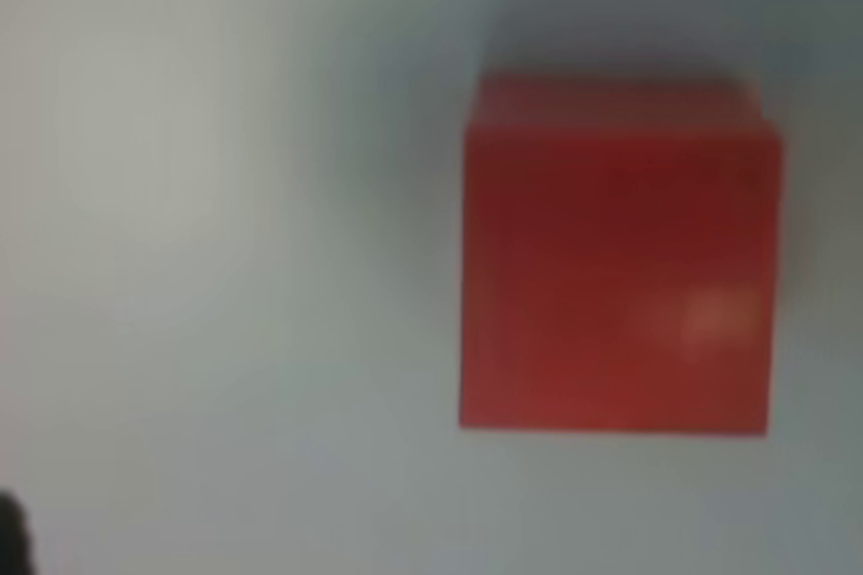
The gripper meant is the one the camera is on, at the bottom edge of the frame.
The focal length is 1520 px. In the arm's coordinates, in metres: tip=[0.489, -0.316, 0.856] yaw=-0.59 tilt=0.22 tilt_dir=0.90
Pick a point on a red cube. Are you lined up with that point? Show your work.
Red cube: pixel (621, 252)
Spot straight below the gripper: (617, 299)
Error right in the picture ≈ 0.001 m
Error up in the picture ≈ 0.006 m
Picture right, in the arm's axes = (cos(yaw), sin(yaw)) = (cos(-0.59), sin(-0.59)) = (0.831, -0.556)
Picture up, in the arm's axes = (-sin(yaw), cos(yaw)) = (0.556, 0.831)
Move = error right · picture right + error up · picture up = 0.001 · (0.831, -0.556) + 0.006 · (0.556, 0.831) = (0.004, 0.004) m
New position = tip + move = (0.489, -0.316) + (0.004, 0.004) = (0.493, -0.312) m
Distance to move = √(0.004² + 0.004²) = 0.006 m
Lined up (within 0.02 m)? 0.006 < 0.02, so yes
